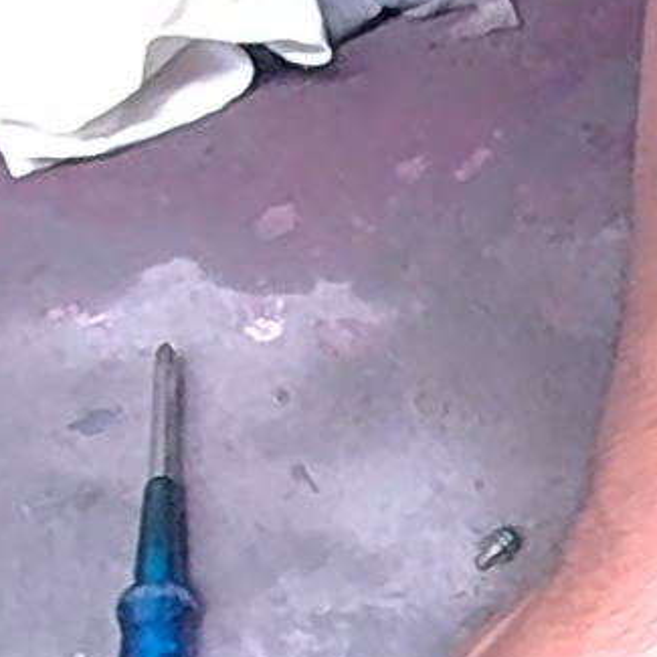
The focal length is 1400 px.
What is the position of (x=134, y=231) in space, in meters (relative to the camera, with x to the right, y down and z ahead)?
(-0.071, -0.036, 0.518)

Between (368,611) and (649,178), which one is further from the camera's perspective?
(368,611)

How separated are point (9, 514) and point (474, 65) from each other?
261 millimetres

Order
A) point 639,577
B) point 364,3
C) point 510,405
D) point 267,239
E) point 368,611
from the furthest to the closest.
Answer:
1. point 364,3
2. point 267,239
3. point 510,405
4. point 368,611
5. point 639,577

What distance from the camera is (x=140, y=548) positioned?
416mm

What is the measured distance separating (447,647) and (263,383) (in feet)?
0.37

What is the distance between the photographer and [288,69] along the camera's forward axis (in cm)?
56.0

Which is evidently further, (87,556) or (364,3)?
(364,3)

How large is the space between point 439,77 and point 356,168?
65 millimetres

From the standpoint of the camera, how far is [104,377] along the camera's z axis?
471 mm

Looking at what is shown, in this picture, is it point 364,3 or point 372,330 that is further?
point 364,3

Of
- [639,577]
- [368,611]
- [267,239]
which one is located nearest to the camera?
[639,577]

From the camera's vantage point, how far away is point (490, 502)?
0.42 meters

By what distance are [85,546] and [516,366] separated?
14.7 cm

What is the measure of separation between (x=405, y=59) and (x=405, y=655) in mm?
273

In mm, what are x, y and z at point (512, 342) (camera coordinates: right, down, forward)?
(62, 5, 467)

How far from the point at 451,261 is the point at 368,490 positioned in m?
0.10

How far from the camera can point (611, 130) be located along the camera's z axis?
526mm

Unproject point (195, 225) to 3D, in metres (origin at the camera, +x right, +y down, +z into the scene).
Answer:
(-0.049, -0.038, 0.515)

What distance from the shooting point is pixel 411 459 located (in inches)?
17.15

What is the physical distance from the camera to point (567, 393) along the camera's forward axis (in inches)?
17.59

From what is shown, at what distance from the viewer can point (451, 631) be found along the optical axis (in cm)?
39.3

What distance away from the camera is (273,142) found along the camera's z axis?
1.792 ft
